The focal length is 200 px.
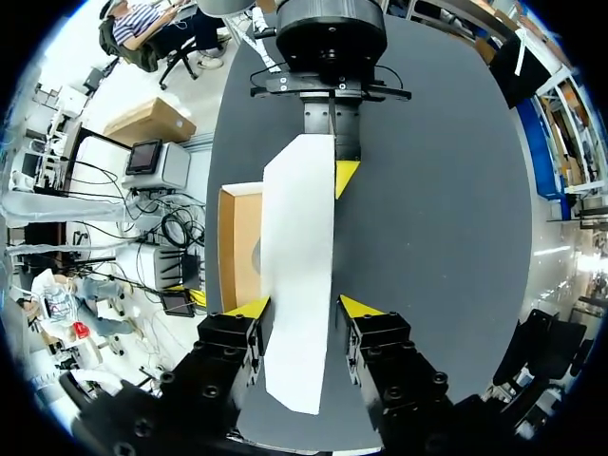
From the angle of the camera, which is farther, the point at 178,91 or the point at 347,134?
the point at 178,91

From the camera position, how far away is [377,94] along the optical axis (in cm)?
13.4

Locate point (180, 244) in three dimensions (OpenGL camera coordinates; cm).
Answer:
(-70.8, -9.2, -97.4)

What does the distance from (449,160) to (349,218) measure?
0.211 meters

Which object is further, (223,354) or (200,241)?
(200,241)

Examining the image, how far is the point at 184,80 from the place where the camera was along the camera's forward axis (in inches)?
44.57

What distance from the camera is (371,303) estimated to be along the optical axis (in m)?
0.271

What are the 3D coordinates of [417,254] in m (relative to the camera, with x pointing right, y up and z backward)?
(0.167, -0.039, -0.266)

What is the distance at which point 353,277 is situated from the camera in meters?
0.274

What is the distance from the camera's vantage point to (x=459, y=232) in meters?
0.259

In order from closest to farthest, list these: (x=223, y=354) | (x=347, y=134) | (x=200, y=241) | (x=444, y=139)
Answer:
(x=223, y=354)
(x=347, y=134)
(x=444, y=139)
(x=200, y=241)

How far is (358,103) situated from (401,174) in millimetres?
168

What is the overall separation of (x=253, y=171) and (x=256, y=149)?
0.119 feet

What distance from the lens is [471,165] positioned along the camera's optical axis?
25.7 centimetres

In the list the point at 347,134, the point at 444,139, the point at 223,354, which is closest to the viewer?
the point at 223,354

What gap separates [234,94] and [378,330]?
401 millimetres

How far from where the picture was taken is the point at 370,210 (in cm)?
27.3

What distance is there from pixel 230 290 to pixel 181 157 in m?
0.994

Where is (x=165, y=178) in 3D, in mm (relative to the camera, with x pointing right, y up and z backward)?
(-710, 254, -809)

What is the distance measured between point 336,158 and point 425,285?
24.2 centimetres

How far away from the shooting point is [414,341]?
0.860 ft

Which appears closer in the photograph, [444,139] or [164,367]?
[444,139]

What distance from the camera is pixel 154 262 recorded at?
2.555ft
